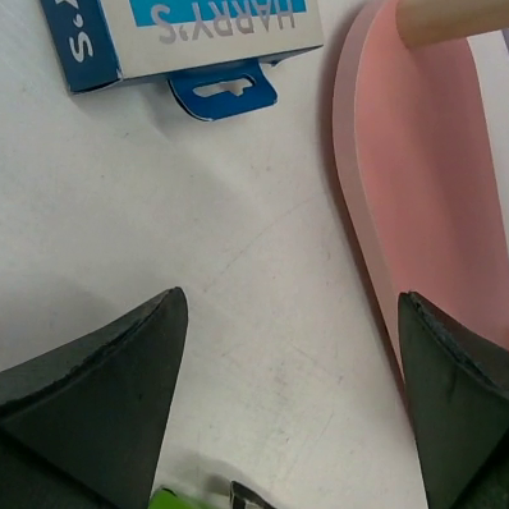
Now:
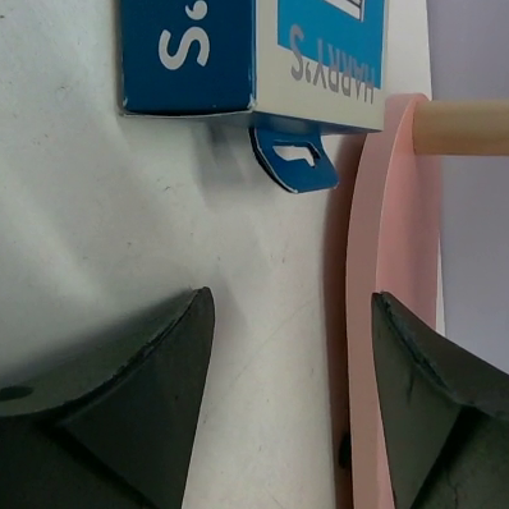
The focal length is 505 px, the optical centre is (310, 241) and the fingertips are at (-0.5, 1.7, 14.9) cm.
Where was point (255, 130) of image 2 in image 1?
[171, 81]
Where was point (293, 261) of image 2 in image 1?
[280, 167]
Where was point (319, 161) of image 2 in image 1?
[251, 88]
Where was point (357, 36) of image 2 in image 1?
out of view
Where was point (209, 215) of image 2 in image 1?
[173, 146]
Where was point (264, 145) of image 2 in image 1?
[180, 91]
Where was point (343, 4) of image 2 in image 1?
out of view
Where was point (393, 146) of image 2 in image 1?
[362, 50]
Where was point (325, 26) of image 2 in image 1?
out of view
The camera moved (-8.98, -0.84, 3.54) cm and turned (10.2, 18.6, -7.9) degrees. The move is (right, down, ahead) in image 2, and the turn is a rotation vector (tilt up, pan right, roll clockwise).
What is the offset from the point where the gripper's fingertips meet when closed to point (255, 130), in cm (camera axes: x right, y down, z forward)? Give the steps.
In image 1: (171, 81)
Lens distortion: small
Without the rotation = (171, 81) rotated by (-10.2, -18.6, 7.9) degrees = (3, 129)
Shift in x = 3 - 255 = -252 px
Pixels from centre = 3 - 310 = -307 px
Depth = (focal length * move right - pixels from centre * move ahead) / shift = (505 * (-8.98) - (-307) * 3.54) / (-252) = (-4534.9 - (-1086.78)) / (-252) = -3448.12 / (-252) = 13.7 cm
Right of the camera = (x - centre x) * depth / focal length = (255 - 310) * 13.7 / 505 = -1.5 cm
Down from the camera = (y - centre y) * depth / focal length = (130 - 241) * 13.7 / 505 = -3.0 cm
From the fingertips = (right, down, depth) - fingertips = (-1.5, -3.0, 13.7) - (-0.5, 1.7, 14.9) = (-1.0, -4.7, -1.2) cm
Is that point where the fingertips would close? no
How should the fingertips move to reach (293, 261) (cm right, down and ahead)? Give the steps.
In image 1: (280, 167)
Lens distortion: small
Without the rotation = (280, 167) rotated by (-10.2, -18.6, 7.9) degrees = (113, 240)
Shift in x = 113 - 293 = -180 px
Pixels from centre = 113 - 310 = -197 px
Depth = (focal length * move right - pixels from centre * move ahead) / shift = (505 * (-8.98) - (-197) * 3.54) / (-180) = (-4534.9 - (-697.38)) / (-180) = -3837.52 / (-180) = 21.3 cm
Right of the camera = (x - centre x) * depth / focal length = (293 - 310) * 21.3 / 505 = -0.7 cm
Down from the camera = (y - centre y) * depth / focal length = (261 - 241) * 21.3 / 505 = 0.8 cm
From the fingertips = (right, down, depth) - fingertips = (-0.7, 0.8, 21.3) - (-0.5, 1.7, 14.9) = (-0.2, -0.9, 6.4) cm
Is that point where the fingertips would close? no
